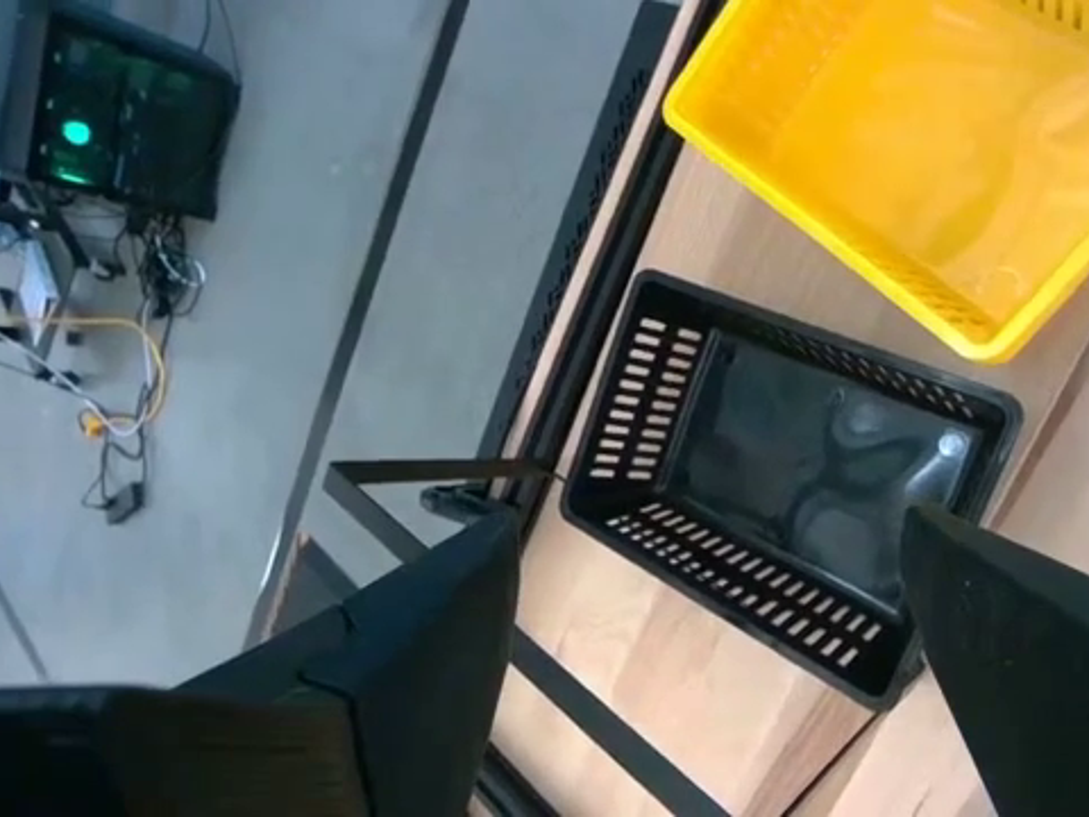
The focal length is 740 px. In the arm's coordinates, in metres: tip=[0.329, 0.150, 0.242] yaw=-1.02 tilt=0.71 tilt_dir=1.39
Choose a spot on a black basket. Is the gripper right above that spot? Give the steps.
Black basket: pixel (790, 491)
Where the gripper would land: (978, 506)
Offset right in the image ≈ -0.069 m
Offset up in the image ≈ 0.007 m
Image right, in the arm's axes = (cos(yaw), sin(yaw)) = (cos(-1.02), sin(-1.02)) = (0.523, -0.852)
Image up, in the arm's axes = (-sin(yaw), cos(yaw)) = (0.852, 0.523)
Move = offset right × image right + offset up × image up = -0.069 × (0.523, -0.852) + 0.007 × (0.852, 0.523) = (-0.030, 0.062) m
Goal = tip + move = (0.329, 0.150) + (-0.030, 0.062) = (0.299, 0.212) m
Distance to move = √((-0.030)² + 0.062²) = 0.069 m
Lined up (within 0.02 m)? 0.069 ≥ 0.02, so no
